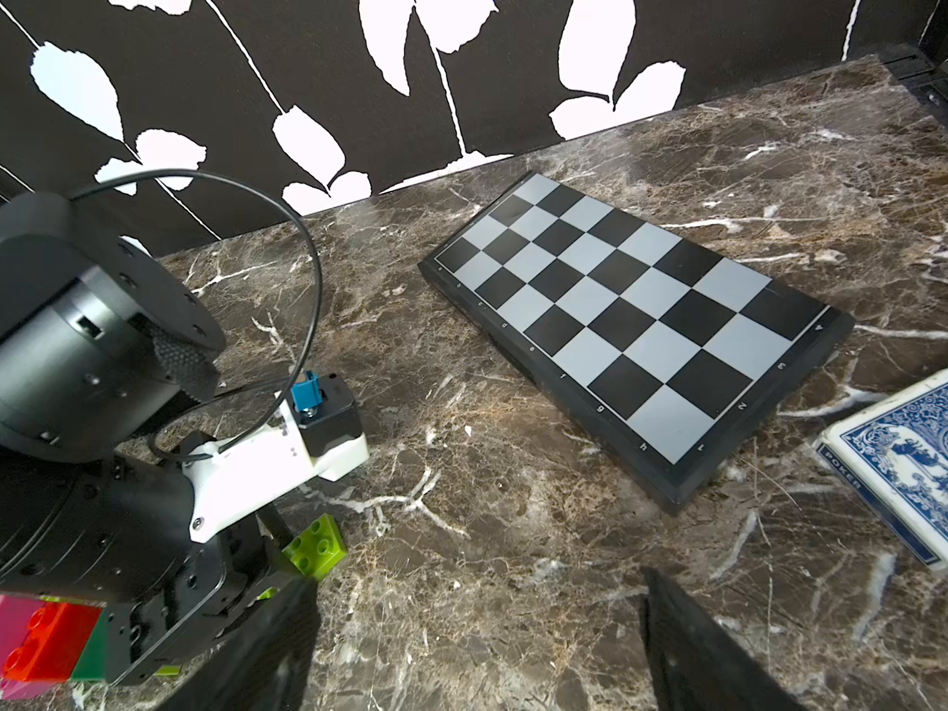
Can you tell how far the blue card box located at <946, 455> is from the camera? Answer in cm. 18.8cm.
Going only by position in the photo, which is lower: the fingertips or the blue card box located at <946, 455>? The fingertips.
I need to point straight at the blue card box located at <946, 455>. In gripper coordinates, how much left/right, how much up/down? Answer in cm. 22.1cm right, then 3.1cm down.
